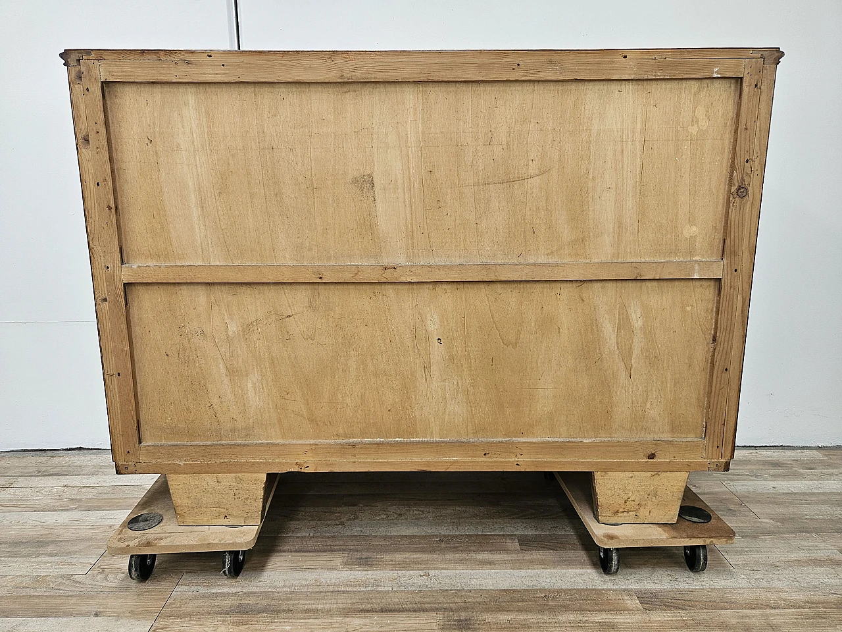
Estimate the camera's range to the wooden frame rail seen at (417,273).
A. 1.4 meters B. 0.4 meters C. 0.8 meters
A.
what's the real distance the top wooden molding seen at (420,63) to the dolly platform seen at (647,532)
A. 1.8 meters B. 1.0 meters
B.
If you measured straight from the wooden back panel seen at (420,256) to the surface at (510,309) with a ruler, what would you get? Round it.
0.2 meters
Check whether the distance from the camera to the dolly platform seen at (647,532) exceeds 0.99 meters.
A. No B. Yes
B.
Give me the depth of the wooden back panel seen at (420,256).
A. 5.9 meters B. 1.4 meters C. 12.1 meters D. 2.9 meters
B.
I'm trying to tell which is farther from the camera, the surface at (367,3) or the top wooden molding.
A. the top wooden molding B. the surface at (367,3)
B.
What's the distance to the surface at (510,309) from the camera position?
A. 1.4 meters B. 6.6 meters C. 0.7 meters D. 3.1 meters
A.
